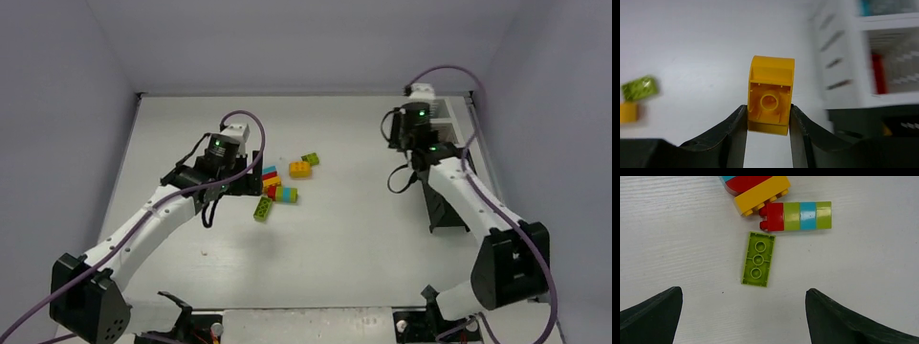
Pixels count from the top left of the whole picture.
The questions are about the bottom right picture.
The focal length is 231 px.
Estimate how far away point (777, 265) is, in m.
0.296
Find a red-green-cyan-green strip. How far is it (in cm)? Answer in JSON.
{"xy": [797, 217], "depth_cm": 26.0}
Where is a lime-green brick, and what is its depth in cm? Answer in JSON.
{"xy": [758, 258], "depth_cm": 28.0}
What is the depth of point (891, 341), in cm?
6.5
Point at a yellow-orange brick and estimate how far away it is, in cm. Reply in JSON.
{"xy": [762, 193], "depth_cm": 25.3}
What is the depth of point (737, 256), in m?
0.288
